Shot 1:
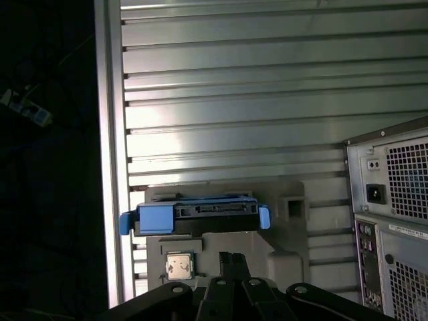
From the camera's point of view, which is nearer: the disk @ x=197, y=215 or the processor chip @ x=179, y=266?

the disk

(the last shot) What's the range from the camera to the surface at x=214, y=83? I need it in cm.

37.2 centimeters

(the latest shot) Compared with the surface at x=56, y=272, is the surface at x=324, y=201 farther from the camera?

no

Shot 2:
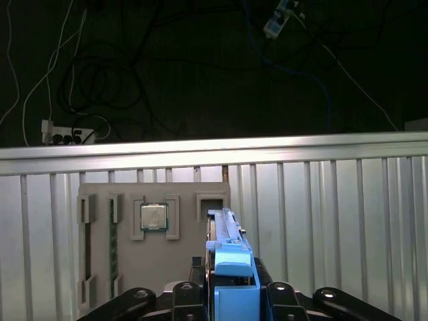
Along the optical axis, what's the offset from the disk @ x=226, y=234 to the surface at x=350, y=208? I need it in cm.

21.7 centimeters

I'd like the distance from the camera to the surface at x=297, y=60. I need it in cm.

122.5 centimeters

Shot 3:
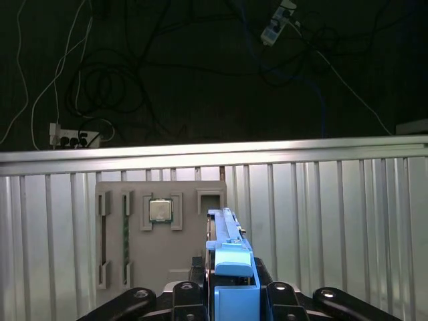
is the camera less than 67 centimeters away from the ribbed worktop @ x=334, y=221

yes

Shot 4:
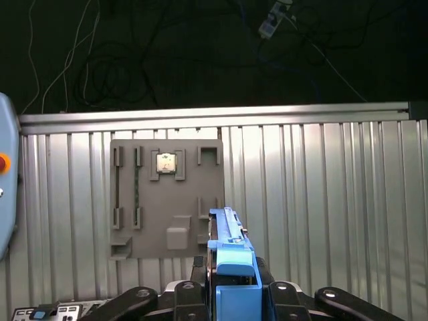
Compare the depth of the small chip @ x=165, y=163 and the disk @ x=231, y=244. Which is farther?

the small chip

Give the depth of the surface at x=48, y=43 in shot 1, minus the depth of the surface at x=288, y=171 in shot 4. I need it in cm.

66.4 centimeters

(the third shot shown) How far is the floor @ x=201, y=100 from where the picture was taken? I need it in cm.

126.0 centimeters

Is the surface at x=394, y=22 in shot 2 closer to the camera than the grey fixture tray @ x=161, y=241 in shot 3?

no

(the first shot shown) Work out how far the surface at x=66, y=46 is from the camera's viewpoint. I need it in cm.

117.4 centimeters

